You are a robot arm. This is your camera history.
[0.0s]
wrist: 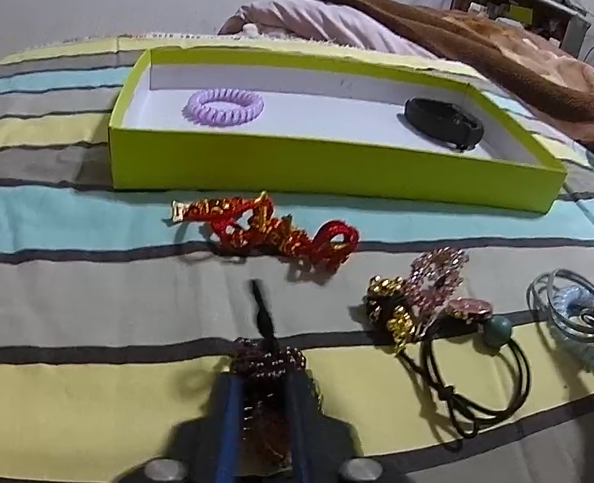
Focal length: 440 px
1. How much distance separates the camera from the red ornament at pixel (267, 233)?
7.5 in
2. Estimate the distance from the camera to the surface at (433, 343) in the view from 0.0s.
6.5 in
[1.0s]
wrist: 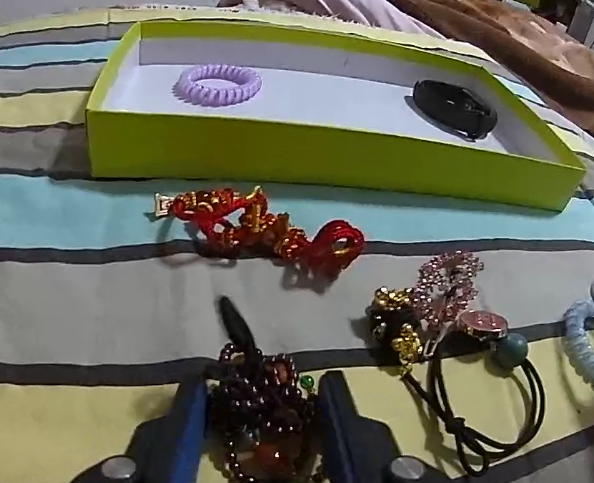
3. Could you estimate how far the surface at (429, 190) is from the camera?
8.7 in
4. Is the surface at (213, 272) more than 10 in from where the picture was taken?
No
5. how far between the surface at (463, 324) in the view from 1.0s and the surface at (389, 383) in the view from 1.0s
1.6 in
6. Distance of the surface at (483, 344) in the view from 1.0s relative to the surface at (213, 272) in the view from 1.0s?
4.3 in
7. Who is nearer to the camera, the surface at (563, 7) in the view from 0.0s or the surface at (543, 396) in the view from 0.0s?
The surface at (543, 396) in the view from 0.0s
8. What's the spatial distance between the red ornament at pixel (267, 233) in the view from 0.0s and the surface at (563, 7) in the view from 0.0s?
93.7 in
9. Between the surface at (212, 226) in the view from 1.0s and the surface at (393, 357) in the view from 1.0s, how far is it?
3.3 in
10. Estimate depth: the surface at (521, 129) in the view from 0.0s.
11.8 in
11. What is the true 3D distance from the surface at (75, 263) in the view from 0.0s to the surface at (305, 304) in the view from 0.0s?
3.8 in
